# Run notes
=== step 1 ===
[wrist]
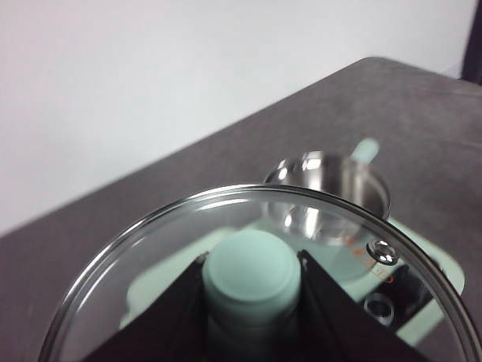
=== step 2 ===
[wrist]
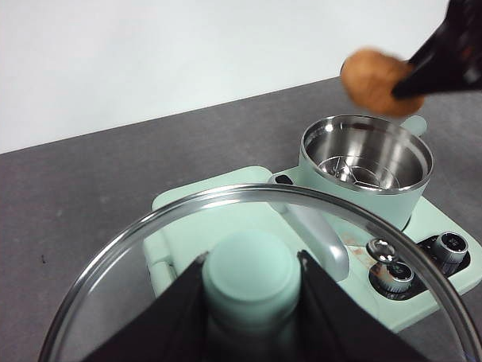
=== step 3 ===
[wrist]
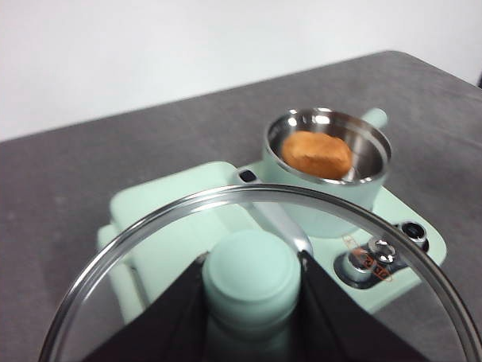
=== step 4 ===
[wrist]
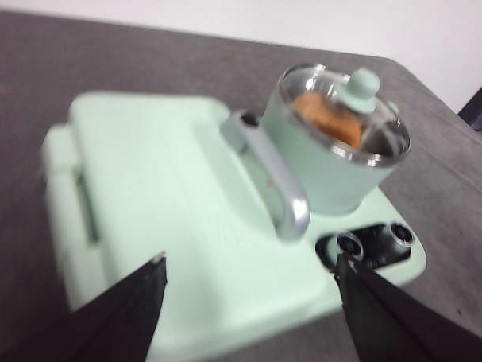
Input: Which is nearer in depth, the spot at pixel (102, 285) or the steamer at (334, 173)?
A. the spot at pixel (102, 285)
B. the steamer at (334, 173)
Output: A.
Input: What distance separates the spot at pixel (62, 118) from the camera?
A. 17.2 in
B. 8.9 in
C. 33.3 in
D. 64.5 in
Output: A.
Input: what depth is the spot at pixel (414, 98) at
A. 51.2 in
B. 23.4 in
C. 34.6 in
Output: C.
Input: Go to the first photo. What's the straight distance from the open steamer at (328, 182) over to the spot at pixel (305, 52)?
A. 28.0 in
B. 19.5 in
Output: B.
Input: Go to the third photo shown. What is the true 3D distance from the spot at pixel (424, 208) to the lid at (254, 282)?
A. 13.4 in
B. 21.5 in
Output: B.
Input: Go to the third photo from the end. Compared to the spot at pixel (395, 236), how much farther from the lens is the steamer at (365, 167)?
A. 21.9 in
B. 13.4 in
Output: B.
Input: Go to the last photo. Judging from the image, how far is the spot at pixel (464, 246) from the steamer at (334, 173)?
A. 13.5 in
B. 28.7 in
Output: A.
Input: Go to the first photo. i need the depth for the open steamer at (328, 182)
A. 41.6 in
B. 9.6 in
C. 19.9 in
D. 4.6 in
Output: C.
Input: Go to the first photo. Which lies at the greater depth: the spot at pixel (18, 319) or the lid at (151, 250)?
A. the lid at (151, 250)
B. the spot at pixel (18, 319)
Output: B.
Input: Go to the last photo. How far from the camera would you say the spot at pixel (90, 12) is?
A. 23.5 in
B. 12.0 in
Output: A.
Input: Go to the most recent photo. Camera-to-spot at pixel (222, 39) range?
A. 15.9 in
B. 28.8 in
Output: B.
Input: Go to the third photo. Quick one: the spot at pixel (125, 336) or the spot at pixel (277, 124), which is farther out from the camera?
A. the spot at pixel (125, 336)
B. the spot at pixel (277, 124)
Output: B.
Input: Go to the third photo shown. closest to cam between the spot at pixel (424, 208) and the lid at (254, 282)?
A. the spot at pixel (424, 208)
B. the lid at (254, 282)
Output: B.
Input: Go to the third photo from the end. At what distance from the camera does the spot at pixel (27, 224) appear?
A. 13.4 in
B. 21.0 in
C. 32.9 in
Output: B.
